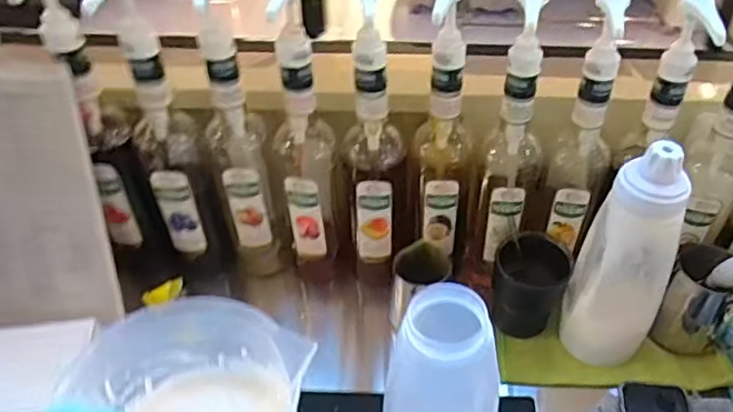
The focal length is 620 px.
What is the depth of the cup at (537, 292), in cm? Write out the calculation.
Edge pixels: (530, 232), (530, 338)
Real span ~ 12.4 cm
Span in the image = 338 - 232 = 106 px
Depth = focal length * real span / span in the image = 620 * 12.4 / 106 = 72.5 cm
